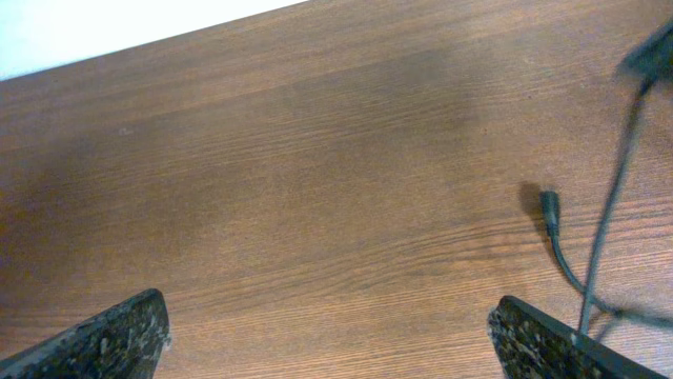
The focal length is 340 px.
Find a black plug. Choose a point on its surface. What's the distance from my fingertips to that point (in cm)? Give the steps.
Where the fingertips would meet: at (333, 311), depth ≈ 9.5 cm
Black plug: at (550, 201), depth ≈ 33.1 cm
Ahead = object depth − fingertip depth = 33.1 − 9.5 = 23.6 cm
Right of the fingertips ≈ 20.9 cm
Down from the fingertips ≈ -2.3 cm
Total distance = √(ahead² + right² + down²) = √(23.6² + 20.9² + (-2.3)²) = 31.6 cm
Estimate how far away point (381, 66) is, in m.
0.437
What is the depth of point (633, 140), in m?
0.346
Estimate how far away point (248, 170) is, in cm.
41.0
